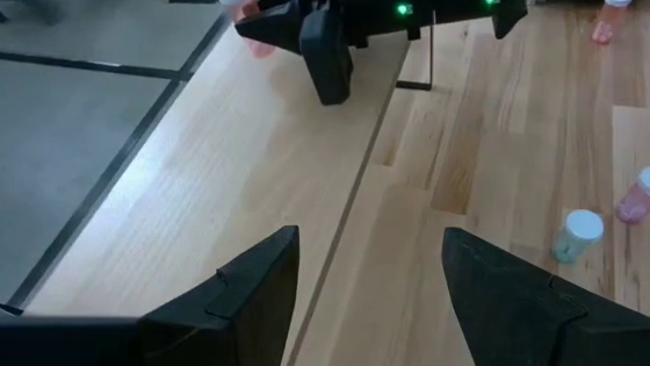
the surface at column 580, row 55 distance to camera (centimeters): 44.3
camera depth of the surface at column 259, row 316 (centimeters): 6.9
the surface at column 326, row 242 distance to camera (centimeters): 23.7
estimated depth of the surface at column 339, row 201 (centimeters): 25.0
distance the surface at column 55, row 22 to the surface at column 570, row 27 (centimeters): 315.1
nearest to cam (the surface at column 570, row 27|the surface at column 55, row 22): surface at column 570, row 27
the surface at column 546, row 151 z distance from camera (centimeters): 38.9
